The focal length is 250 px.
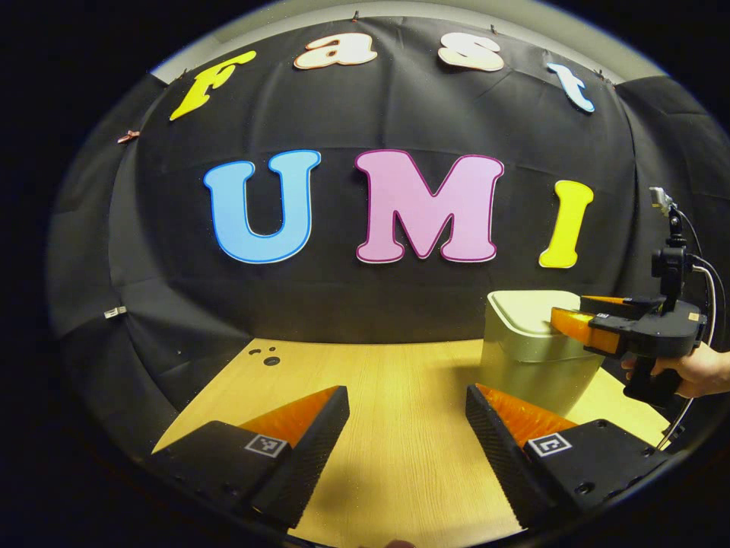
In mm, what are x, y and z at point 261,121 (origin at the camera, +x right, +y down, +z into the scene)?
(-283, -438, 467)

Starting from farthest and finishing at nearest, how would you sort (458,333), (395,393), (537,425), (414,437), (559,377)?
(458,333) > (395,393) > (414,437) > (559,377) > (537,425)

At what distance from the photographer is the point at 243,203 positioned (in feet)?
1.788

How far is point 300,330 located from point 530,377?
24.33 inches

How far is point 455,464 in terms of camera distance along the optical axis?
0.900 ft

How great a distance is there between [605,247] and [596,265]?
8.6 centimetres

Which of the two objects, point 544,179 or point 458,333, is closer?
point 544,179

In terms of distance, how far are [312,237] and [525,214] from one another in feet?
1.820

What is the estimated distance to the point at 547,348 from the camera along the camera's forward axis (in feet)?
0.776

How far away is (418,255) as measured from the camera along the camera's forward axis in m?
0.588

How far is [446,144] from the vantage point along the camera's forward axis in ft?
1.600

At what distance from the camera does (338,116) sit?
1.531ft

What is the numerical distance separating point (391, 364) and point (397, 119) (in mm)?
721

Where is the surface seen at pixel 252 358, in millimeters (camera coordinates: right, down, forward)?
(-374, 300, 684)

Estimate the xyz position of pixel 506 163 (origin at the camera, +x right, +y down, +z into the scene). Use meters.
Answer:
(0.352, -0.336, 0.495)

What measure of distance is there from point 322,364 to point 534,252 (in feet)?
2.340

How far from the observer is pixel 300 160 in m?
0.508

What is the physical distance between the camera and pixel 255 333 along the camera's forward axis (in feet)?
2.385

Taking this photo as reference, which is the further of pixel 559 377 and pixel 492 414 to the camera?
pixel 559 377

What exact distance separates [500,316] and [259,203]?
1.928 ft

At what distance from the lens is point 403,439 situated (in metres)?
0.362

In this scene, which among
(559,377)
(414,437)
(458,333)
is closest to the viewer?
(559,377)

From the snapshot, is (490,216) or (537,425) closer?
(537,425)
